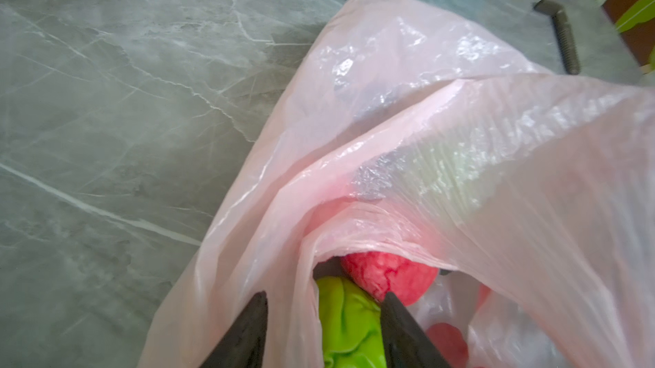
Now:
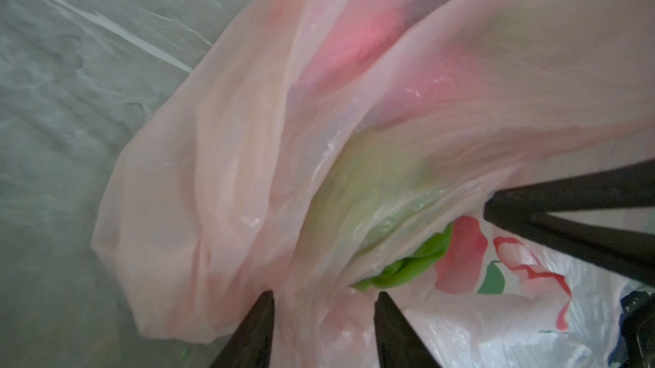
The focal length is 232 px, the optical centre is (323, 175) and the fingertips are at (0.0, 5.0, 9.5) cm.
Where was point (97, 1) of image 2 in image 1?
[140, 210]
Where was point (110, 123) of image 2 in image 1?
[149, 303]
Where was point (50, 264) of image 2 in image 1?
out of view
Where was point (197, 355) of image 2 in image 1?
out of view
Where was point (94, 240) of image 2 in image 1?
out of view
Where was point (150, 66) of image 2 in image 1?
[175, 249]
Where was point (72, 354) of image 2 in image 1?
out of view
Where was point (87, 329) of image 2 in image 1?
out of view
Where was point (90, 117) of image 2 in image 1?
[135, 301]
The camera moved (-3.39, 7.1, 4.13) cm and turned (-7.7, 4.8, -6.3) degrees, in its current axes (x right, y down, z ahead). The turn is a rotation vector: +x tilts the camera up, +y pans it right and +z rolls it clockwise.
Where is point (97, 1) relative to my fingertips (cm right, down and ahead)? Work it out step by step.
Match in image 1: (140, 210)
Lens distortion: small, but non-square pixels can throw off triangulation
Estimated depth ≈ 12.1 cm
Right of the camera ≈ -11.8 cm
Down from the camera ≈ -8.6 cm
Offset = (right, down, depth) - fingertips = (-11.8, -8.6, 12.1) - (0.0, 5.0, 9.5) = (-11.8, -13.6, 2.6) cm
Between the fingers? no
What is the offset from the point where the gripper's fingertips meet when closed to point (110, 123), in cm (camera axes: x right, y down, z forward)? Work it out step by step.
Match in image 1: (149, 303)
Lens distortion: small, but non-square pixels can throw off triangulation
Estimated depth ≈ 11.6 cm
Right of the camera ≈ -10.7 cm
Down from the camera ≈ -2.4 cm
Offset = (right, down, depth) - fingertips = (-10.7, -2.4, 11.6) - (0.0, 5.0, 9.5) = (-10.7, -7.4, 2.1) cm
Between the fingers? no
